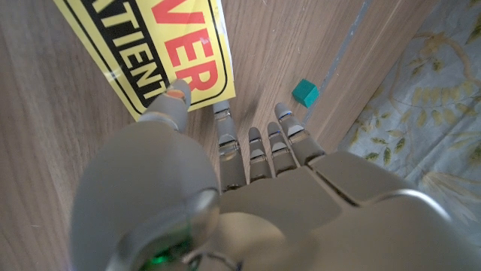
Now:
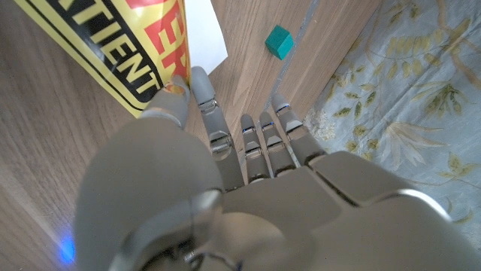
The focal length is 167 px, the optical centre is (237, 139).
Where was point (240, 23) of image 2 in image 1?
[272, 78]
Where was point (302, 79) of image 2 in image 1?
[325, 123]
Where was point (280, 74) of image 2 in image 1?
[305, 119]
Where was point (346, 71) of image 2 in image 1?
[370, 116]
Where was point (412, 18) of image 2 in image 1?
[435, 71]
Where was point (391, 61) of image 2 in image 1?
[418, 109]
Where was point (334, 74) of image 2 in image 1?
[357, 119]
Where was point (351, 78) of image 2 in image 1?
[376, 124]
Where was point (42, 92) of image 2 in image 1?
[113, 133]
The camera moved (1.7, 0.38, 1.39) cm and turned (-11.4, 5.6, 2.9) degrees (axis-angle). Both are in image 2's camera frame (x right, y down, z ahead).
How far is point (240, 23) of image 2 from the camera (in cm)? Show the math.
Match in image 1: (272, 78)
Lens distortion: small, but non-square pixels can throw off triangulation
Depth ≈ 19.6 cm
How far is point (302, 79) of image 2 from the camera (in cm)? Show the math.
Match in image 1: (325, 123)
Lens distortion: small
Corrected for the turn = (325, 123) rotated by (11.4, -5.6, -2.9) degrees = (306, 86)
Shift in y = 86 − 79 = 7 px, too small to triangulate
Depth ≈ 38.2 cm
